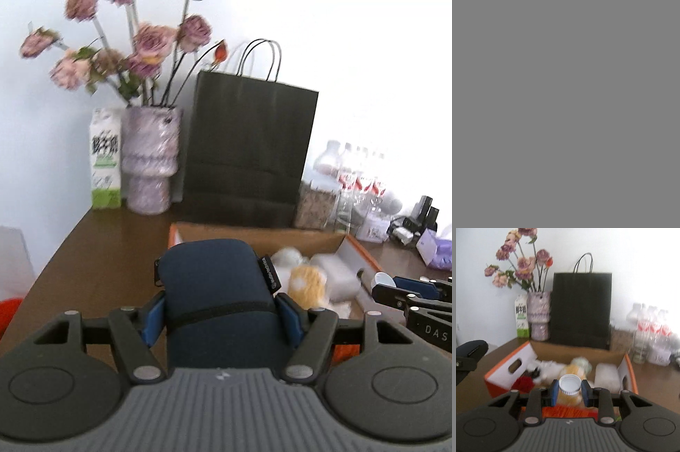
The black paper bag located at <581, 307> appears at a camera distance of 520 mm.
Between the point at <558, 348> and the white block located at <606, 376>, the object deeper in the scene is the point at <558, 348>.
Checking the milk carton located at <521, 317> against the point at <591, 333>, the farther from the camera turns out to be the milk carton located at <521, 317>.
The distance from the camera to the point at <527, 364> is 400 mm.
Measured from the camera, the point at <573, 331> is 564 mm away.
